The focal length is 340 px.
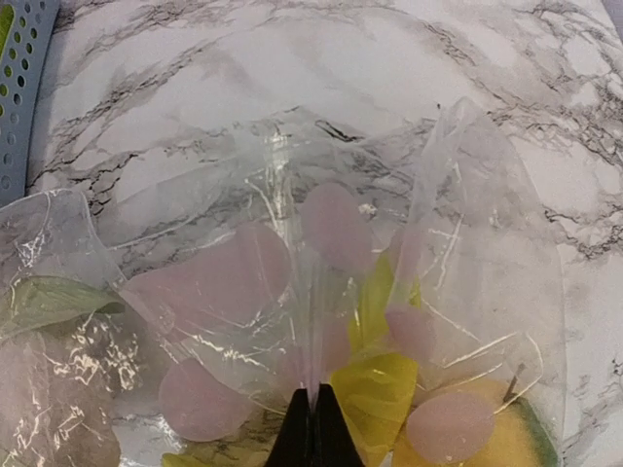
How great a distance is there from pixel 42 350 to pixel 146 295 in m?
0.082

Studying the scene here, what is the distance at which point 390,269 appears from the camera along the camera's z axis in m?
0.153

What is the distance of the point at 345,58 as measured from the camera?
0.178m

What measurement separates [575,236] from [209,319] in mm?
225

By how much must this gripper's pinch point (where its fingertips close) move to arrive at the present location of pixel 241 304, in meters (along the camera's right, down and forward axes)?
(-0.034, -0.015, 0.070)

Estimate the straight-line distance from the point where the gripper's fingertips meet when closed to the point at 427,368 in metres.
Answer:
0.078

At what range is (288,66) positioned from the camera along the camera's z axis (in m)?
0.178

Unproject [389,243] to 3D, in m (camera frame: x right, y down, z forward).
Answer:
(0.042, 0.006, 0.163)

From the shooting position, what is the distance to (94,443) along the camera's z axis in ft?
0.482

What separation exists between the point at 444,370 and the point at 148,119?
21.1cm

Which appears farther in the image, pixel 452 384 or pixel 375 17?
pixel 375 17

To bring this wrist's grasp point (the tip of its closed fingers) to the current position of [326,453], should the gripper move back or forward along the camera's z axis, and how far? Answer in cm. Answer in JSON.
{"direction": "back", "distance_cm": 3.3}

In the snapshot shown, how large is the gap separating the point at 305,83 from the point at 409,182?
80 mm

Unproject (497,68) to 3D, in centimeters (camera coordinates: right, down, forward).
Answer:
(12.7, -10.6, 17.7)

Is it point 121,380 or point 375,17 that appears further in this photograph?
point 375,17

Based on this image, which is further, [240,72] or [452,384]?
[240,72]

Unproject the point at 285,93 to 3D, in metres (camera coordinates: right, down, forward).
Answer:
(-0.010, -0.076, 0.176)

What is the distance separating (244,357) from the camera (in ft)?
0.522

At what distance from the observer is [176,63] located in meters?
0.179

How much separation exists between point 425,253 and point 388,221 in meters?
0.025

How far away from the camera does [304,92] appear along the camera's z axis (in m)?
0.176

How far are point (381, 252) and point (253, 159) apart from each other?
0.081m

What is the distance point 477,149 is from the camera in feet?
0.553

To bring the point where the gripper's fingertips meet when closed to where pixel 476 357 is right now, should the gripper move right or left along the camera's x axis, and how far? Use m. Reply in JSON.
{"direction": "right", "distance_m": 0.086}

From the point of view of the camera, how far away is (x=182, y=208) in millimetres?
170
